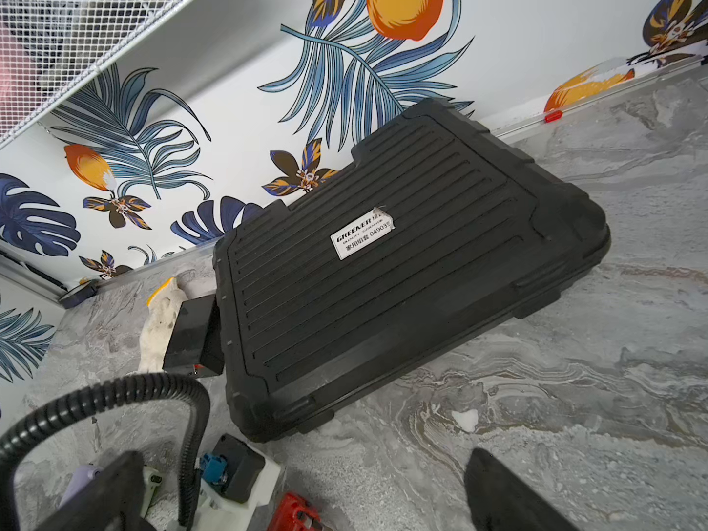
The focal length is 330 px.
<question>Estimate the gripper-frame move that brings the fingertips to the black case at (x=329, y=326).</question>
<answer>right: 19 millimeters, down: 89 millimeters, forward: 204 millimeters</answer>
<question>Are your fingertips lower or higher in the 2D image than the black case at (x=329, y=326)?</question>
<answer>lower</answer>
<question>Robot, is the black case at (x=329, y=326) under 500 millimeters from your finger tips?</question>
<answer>yes</answer>
